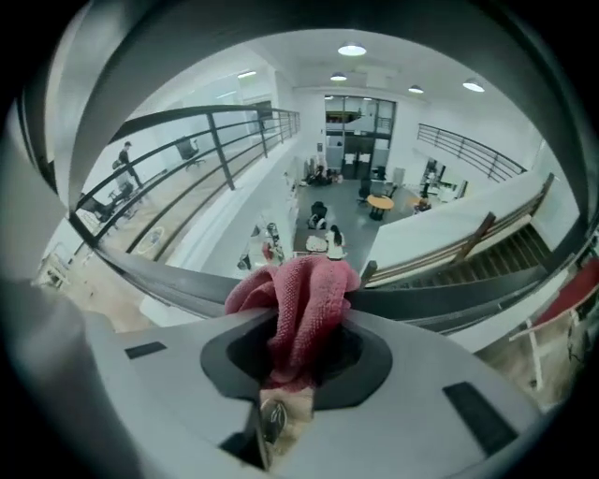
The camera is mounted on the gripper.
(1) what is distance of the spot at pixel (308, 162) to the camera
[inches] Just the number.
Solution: 281.4
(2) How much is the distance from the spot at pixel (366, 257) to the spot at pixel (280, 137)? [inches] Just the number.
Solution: 166.6
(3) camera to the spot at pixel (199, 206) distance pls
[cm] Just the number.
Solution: 104.4
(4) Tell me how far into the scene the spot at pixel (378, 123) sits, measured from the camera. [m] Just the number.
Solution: 5.484
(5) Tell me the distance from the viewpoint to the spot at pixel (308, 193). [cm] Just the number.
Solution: 696.5
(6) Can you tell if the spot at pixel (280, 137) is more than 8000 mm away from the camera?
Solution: nope
